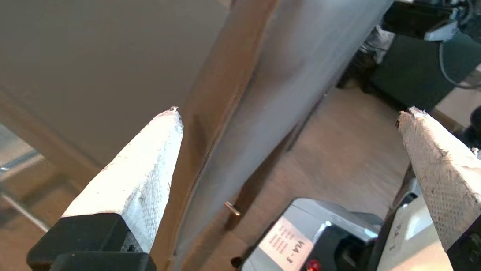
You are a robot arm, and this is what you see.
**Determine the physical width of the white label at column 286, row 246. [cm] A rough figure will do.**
10 cm

